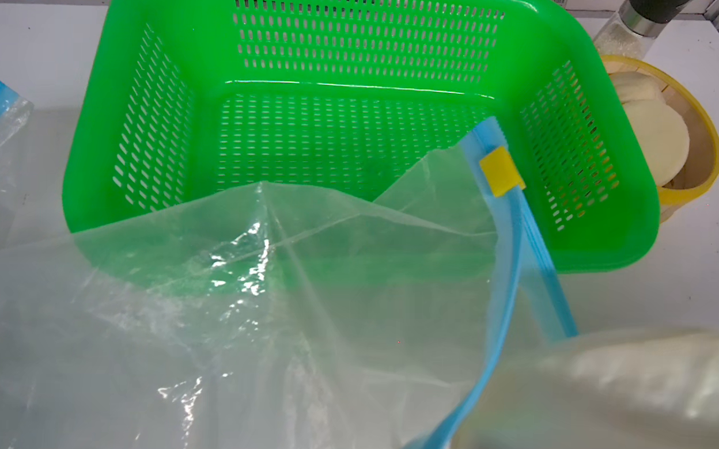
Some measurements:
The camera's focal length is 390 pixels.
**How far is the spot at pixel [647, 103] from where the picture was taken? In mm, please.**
Close to 323 mm.

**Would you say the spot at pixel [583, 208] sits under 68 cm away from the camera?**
Yes.

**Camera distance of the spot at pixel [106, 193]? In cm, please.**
Around 23.4 cm.

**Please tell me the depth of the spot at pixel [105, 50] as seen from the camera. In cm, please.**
Its depth is about 26.6 cm.

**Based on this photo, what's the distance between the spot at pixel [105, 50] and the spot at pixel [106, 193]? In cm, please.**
Straight line: 9.1 cm.

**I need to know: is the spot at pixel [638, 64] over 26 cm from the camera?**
Yes.

